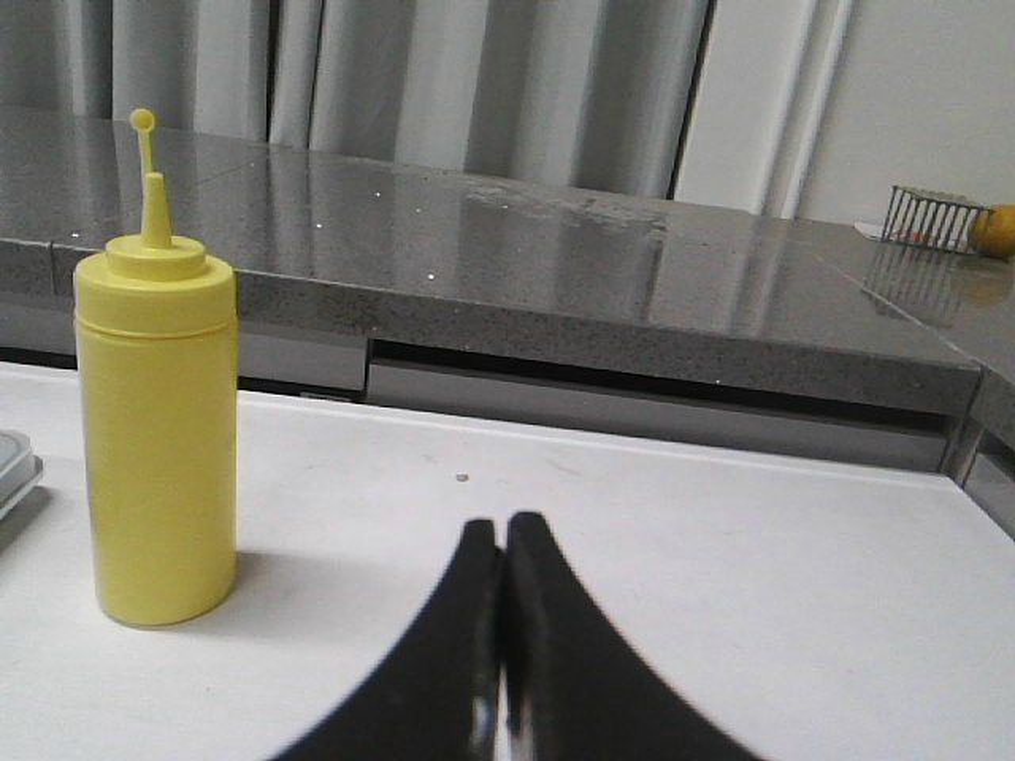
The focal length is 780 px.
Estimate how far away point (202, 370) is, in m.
0.32
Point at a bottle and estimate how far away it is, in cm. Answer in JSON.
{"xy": [153, 297], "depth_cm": 30.1}
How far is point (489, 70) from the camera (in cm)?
111.0
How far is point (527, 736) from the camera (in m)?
0.08
